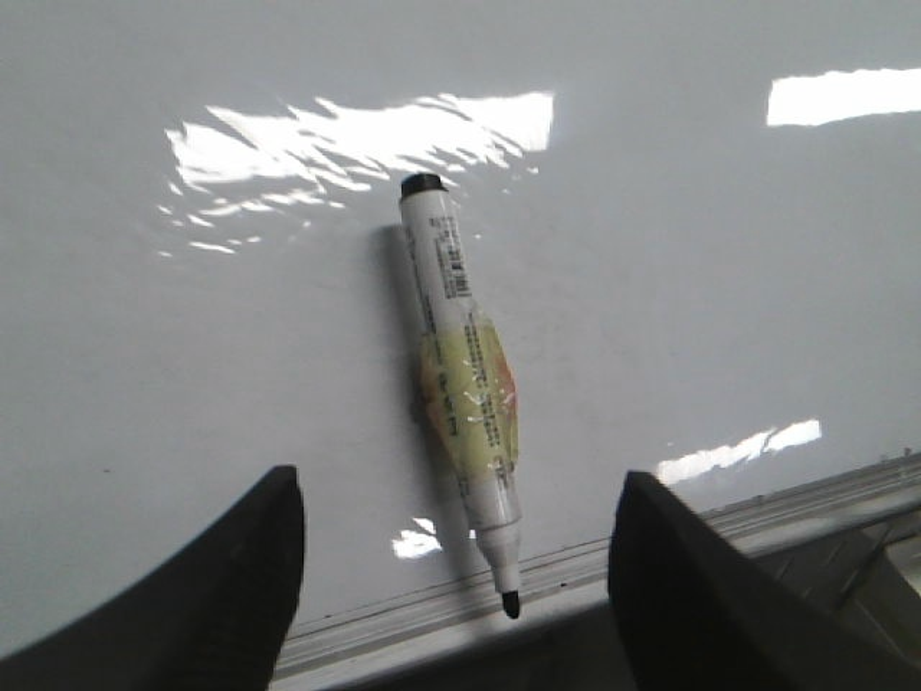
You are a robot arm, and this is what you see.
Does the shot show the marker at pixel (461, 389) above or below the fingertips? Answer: In the shot, the marker at pixel (461, 389) is above the fingertips.
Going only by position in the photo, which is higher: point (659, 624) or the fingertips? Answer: The fingertips are higher in the photo.
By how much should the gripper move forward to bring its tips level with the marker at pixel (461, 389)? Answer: The marker at pixel (461, 389) is 8.5 cm ahead.
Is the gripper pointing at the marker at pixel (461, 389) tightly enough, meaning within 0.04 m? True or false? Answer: true
